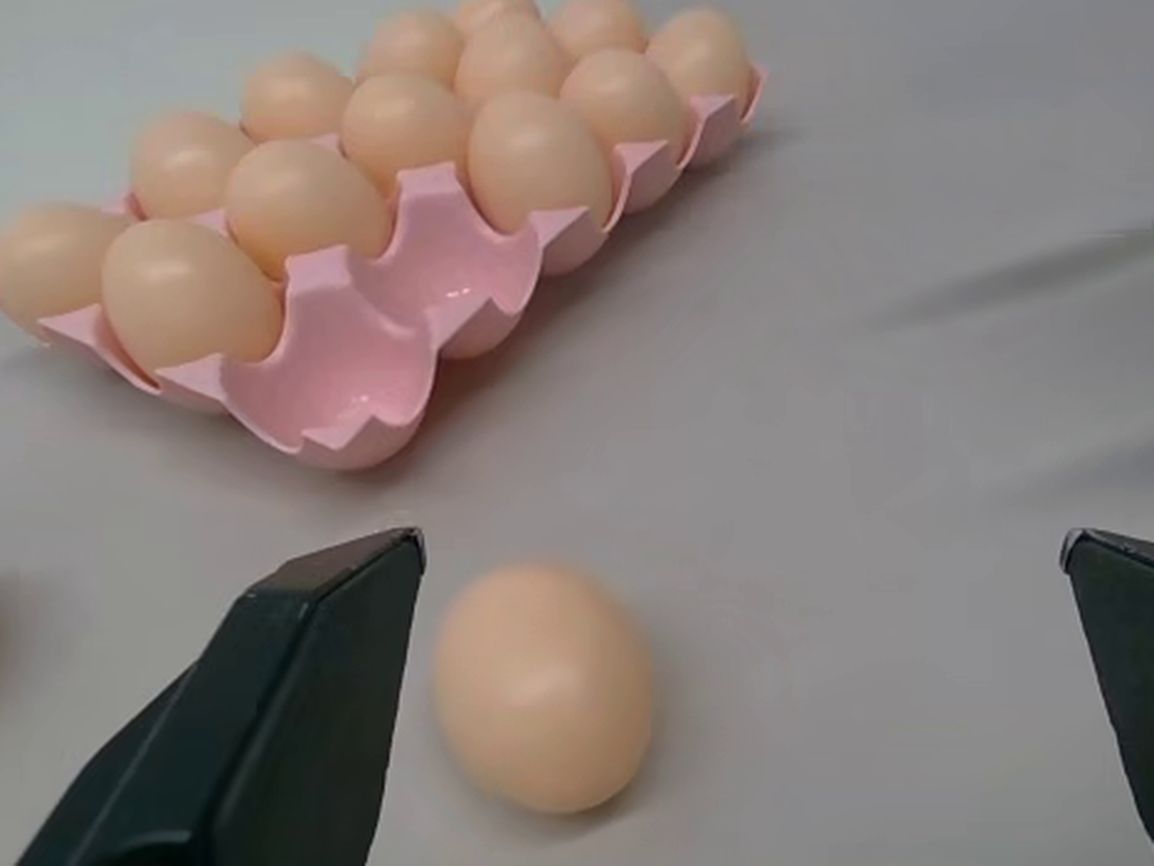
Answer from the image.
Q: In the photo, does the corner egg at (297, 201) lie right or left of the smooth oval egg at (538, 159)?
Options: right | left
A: left
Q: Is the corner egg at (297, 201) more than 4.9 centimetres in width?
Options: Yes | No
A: No
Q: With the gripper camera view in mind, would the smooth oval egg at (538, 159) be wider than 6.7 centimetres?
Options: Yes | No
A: No
